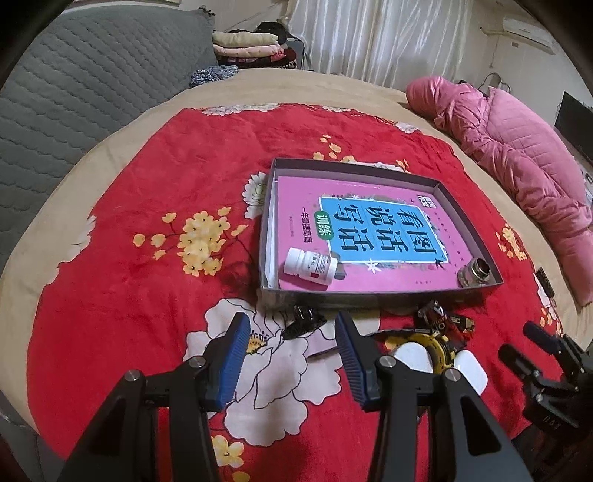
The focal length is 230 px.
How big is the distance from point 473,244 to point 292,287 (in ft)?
0.92

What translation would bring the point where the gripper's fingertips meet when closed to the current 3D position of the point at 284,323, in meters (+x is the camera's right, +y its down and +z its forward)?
(-0.008, 0.023, 0.068)

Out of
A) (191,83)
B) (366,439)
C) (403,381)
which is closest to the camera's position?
(403,381)

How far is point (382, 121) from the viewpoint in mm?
560

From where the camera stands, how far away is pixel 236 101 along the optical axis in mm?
582

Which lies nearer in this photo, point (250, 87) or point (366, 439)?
point (366, 439)

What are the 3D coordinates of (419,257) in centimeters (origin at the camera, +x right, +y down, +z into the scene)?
(15.7, -0.2, 25.4)

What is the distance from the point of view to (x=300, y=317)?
0.617 feet

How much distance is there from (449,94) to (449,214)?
798 mm

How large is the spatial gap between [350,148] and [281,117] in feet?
0.63

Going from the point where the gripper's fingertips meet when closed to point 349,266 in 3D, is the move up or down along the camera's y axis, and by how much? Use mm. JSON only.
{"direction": "up", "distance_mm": 27}

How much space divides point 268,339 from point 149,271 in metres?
0.15

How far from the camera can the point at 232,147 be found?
374 millimetres

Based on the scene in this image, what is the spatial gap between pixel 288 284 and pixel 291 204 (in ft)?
0.41

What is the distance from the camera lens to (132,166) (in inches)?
12.30

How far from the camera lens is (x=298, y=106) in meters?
0.54

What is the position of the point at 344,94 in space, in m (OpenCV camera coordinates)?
(0.225, -0.738, 0.804)

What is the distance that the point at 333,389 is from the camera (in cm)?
16.4

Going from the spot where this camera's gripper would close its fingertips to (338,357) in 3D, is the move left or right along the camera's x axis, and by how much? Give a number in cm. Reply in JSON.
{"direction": "right", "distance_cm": 3.8}

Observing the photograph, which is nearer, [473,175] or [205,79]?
[473,175]

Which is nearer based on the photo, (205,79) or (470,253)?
(470,253)

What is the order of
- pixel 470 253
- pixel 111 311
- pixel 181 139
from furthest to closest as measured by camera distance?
1. pixel 181 139
2. pixel 470 253
3. pixel 111 311

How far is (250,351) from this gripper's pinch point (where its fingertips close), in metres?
0.07

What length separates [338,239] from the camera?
0.854 feet

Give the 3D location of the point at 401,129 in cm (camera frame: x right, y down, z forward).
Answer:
(32.4, -39.0, 55.0)

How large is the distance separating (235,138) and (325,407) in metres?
0.45

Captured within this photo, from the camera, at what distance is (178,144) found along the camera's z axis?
14.80 inches
